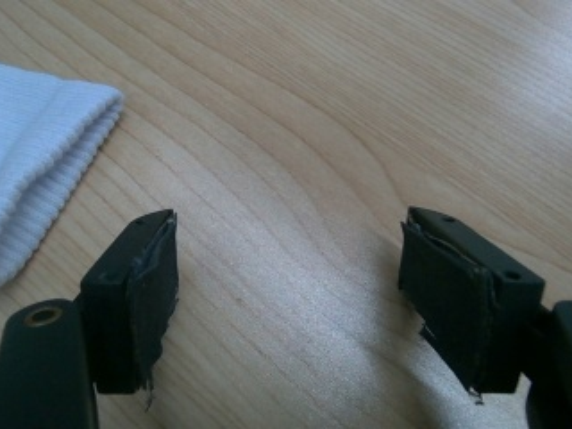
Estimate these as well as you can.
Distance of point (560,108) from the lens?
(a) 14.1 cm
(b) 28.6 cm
a
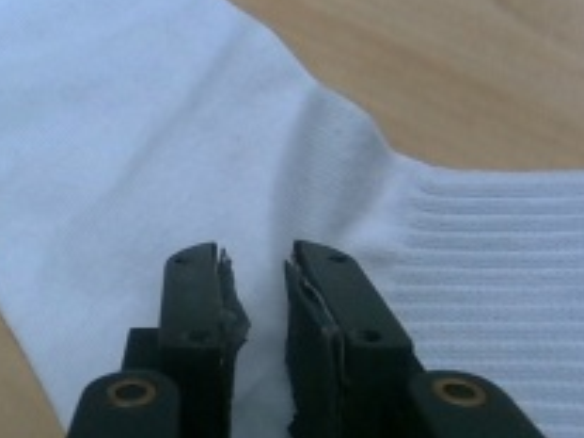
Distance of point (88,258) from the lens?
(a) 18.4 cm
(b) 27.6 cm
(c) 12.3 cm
c
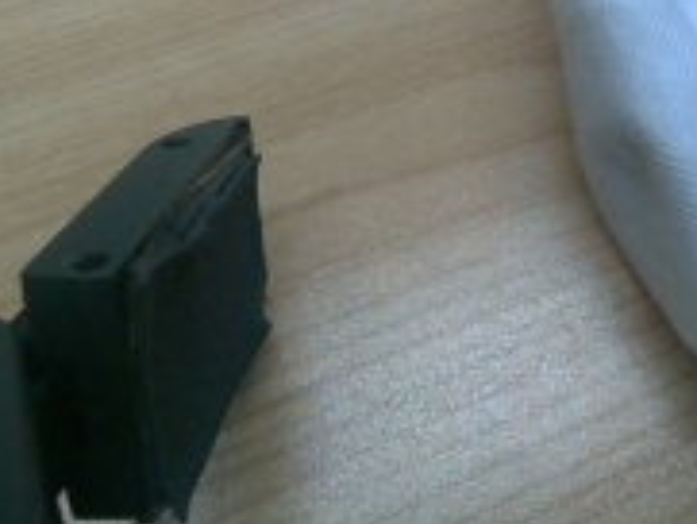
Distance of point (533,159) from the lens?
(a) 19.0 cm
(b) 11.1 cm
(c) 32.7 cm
b
